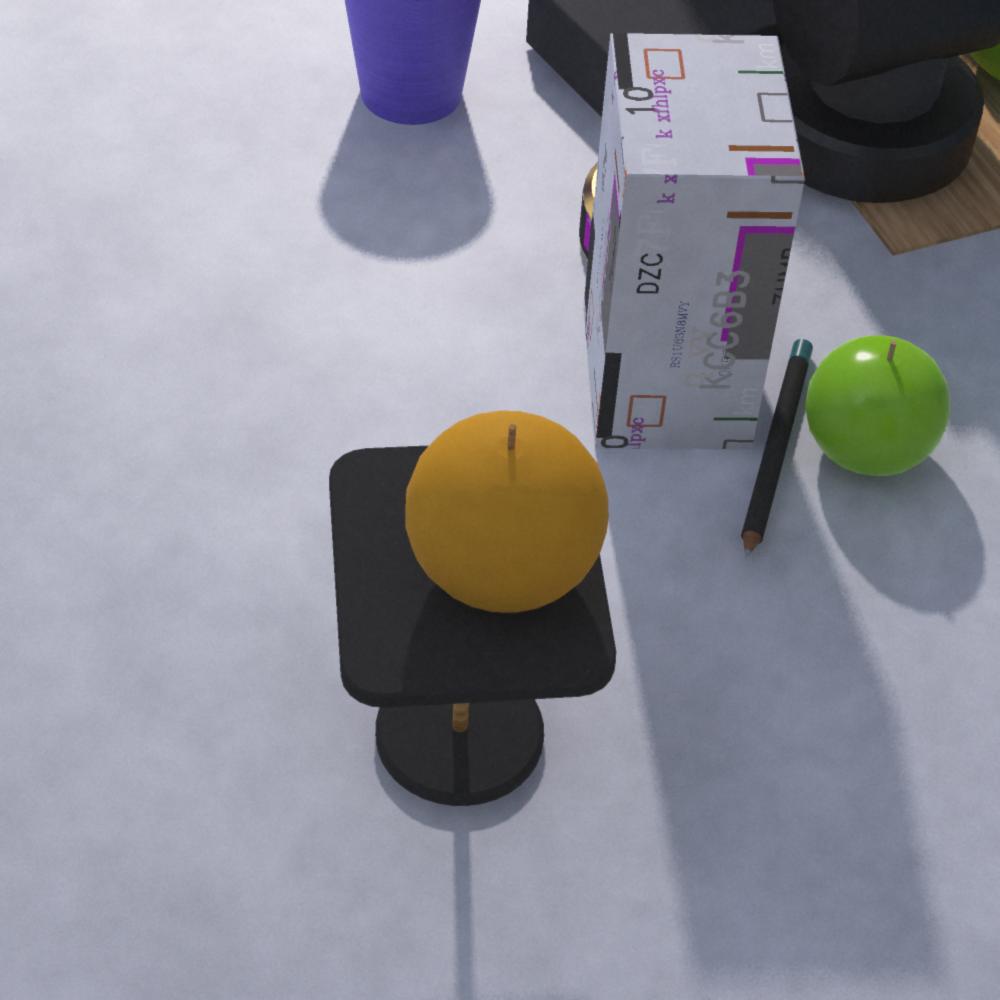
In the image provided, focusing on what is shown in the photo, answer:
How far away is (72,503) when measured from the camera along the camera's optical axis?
0.909m

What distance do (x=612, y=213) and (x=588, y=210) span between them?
0.429ft

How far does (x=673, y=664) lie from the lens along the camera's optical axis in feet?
2.840

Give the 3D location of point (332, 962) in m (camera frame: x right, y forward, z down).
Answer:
(-0.061, 0.769, 0.169)

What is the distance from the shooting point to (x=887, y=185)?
3.424 ft

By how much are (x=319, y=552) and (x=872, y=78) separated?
0.368 meters

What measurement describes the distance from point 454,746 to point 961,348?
0.337 m

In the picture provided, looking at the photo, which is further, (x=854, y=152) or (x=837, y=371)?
(x=854, y=152)

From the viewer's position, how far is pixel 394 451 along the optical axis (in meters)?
0.787

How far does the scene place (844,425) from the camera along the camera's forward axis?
90.4 centimetres

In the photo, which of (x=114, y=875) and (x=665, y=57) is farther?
(x=665, y=57)

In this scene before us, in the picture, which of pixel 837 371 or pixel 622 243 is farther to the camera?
pixel 837 371

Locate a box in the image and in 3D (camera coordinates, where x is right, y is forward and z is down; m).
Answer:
[688,238], at (0.076, 0.849, -0.106)

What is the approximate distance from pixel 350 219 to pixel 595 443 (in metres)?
0.189

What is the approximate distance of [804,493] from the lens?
931 mm

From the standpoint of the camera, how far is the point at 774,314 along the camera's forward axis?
883 millimetres

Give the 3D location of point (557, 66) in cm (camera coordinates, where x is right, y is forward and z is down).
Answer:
(3.0, 111.2, -22.9)

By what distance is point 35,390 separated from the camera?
0.952 metres
